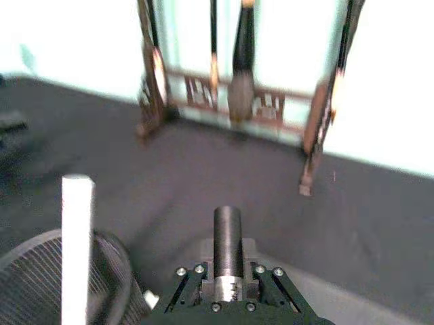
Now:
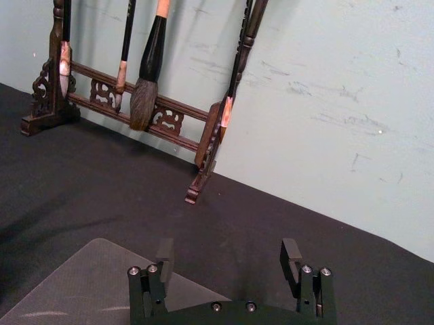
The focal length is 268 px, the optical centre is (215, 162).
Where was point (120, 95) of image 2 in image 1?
[215, 90]
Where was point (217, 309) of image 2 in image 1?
on the gripper
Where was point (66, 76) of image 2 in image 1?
[163, 83]
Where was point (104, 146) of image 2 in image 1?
[206, 142]
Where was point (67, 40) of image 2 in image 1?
[159, 49]
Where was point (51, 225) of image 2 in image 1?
[181, 232]
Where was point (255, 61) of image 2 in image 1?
[364, 17]
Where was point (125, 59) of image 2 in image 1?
[216, 55]
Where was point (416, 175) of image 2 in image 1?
out of view
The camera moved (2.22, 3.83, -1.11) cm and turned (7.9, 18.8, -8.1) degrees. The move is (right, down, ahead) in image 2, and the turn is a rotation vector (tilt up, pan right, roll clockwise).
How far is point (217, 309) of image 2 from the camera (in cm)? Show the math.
Match in image 1: it moves with the camera, so can't triangulate
Depth by eye ≈ 10.5 cm
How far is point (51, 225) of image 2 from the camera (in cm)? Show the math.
Match in image 1: (181, 232)
Lens distortion: small
With the camera's turn undone = (181, 232) rotated by (-7.9, -18.8, 8.1) degrees = (65, 271)
Disparity in y = 271 - 225 = 46 px
Pixels from centre = 271 - 162 = 109 px
Depth = (focal length · move down - pixels from centre · move ahead) / disparity = (268 · 3.83 - 109 · (-1.11)) / 46 = (1026.44 - (-120.99)) / 46 = 1147.43 / 46 = 24.9 cm
